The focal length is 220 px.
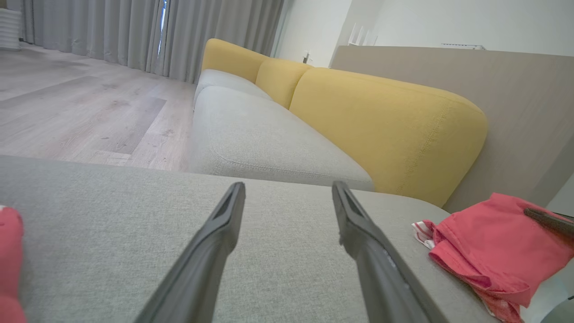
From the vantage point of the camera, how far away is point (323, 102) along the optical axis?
119.9 cm

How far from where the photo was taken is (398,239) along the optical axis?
33.1cm

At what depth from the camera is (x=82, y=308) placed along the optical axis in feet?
0.435

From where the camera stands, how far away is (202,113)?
0.878m

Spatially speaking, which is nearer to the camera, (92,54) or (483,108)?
(483,108)

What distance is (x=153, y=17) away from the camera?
2.673m

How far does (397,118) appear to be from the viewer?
0.754 meters

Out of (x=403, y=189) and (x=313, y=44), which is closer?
(x=403, y=189)

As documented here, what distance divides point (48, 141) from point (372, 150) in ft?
4.398

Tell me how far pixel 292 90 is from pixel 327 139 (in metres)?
0.773

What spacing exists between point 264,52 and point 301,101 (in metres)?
2.310

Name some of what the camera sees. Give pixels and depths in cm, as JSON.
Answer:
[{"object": "yellow backrest", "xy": [381, 121], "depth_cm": 81.5}]

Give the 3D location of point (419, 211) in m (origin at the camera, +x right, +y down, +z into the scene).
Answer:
(0.303, 0.092, 0.496)

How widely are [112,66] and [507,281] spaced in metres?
3.584

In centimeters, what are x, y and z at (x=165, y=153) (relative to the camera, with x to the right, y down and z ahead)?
(-62.5, -9.3, 111.8)

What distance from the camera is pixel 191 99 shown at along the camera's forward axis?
2281 mm

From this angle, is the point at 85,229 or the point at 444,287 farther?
the point at 444,287

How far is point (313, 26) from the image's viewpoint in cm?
213.6
